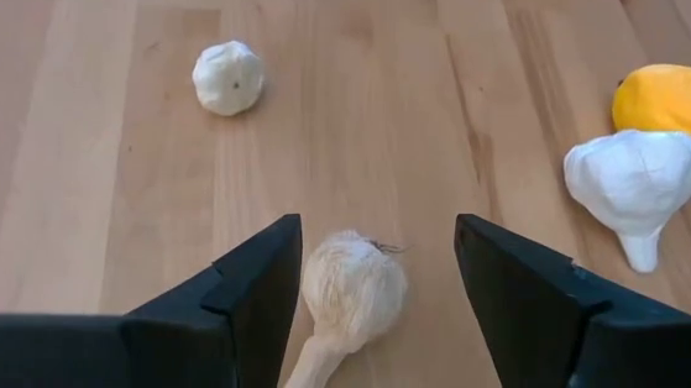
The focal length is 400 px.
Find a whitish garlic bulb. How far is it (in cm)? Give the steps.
Location: (352, 293)
Opposite edges: (306, 306), (395, 322)
Size in the image = √((395 - 306)² + (322 - 306)²) = 90 px
Real size ≈ 3.5 cm
Depth = focal length × real size / size in the image = 400 × 3.5 / 90 = 15.6 cm
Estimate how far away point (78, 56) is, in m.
0.217
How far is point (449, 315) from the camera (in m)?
0.188
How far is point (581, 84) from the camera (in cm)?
25.3
